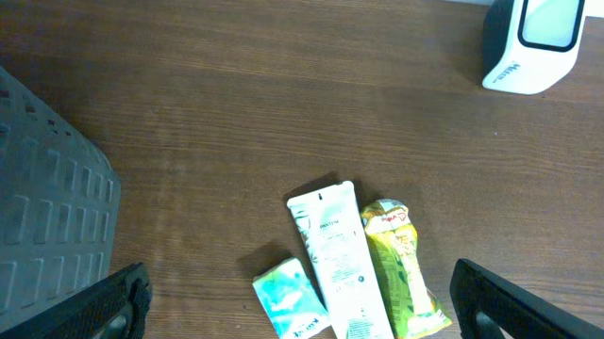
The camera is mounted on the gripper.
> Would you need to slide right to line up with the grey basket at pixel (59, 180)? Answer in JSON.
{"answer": false}
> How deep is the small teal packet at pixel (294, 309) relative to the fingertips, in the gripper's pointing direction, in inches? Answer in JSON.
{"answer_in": 5.6}
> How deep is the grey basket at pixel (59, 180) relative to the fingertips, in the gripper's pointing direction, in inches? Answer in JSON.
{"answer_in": 4.6}
